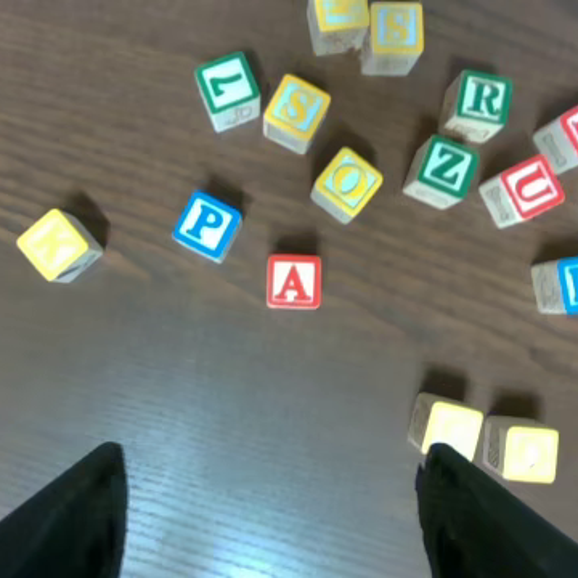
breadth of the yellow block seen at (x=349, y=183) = 30mm
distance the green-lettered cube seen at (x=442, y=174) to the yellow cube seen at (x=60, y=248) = 219mm
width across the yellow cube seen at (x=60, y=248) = 34mm
